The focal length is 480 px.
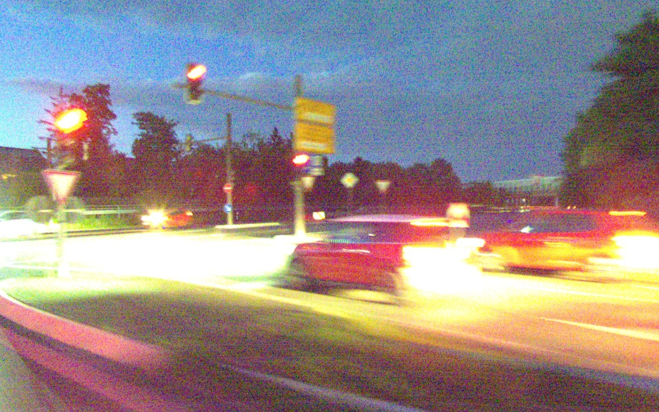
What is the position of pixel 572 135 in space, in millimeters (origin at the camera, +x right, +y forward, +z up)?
(22878, 45116, 6489)

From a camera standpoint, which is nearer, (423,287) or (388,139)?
(423,287)

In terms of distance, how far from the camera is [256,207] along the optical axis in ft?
206

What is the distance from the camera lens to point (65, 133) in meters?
64.0

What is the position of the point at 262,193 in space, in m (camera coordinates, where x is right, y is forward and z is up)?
(-9.02, 64.24, 1.56)

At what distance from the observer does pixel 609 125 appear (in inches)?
909

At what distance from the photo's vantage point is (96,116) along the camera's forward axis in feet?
221

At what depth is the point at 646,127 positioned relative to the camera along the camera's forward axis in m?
22.6

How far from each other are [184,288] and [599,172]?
2839 centimetres

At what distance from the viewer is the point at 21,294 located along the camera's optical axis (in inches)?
318

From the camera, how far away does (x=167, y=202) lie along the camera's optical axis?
52.8m

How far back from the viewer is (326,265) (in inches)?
340

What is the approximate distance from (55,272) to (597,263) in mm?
12694

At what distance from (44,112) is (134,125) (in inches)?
794

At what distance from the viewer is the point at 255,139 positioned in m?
61.8

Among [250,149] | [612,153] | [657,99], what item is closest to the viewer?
[657,99]

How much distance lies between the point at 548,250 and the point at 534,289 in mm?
1509

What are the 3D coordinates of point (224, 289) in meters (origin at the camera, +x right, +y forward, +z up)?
(-2.13, 9.61, -1.65)

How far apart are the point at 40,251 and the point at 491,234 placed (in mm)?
15713

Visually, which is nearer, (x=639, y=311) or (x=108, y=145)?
(x=639, y=311)

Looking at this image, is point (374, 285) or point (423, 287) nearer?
point (423, 287)

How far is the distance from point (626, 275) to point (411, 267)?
4.68 meters

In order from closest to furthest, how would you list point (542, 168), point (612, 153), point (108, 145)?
point (612, 153) < point (542, 168) < point (108, 145)
